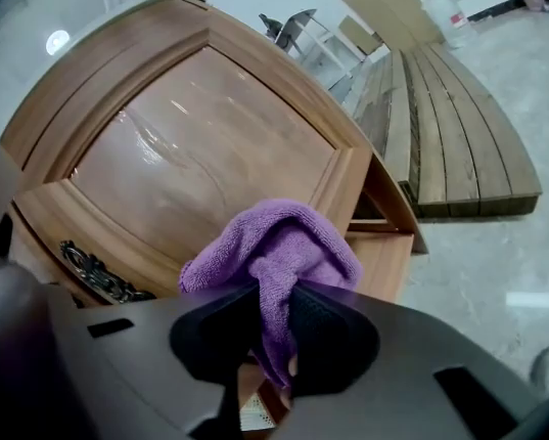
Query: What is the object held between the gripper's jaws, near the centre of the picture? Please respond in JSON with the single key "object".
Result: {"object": "purple cloth"}
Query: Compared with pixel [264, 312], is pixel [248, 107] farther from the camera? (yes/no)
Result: Yes.
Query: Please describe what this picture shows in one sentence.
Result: A gripper holds a purple cloth in front of a wooden cabinet with a dark ornate handle, while a low platform of wooden slats stands on the floor behind it.
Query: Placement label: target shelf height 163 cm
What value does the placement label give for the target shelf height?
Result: 163 cm
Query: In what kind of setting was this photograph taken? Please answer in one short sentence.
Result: It was taken indoors, in a room with a pale, glossy floor.
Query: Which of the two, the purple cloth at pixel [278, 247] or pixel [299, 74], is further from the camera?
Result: pixel [299, 74]
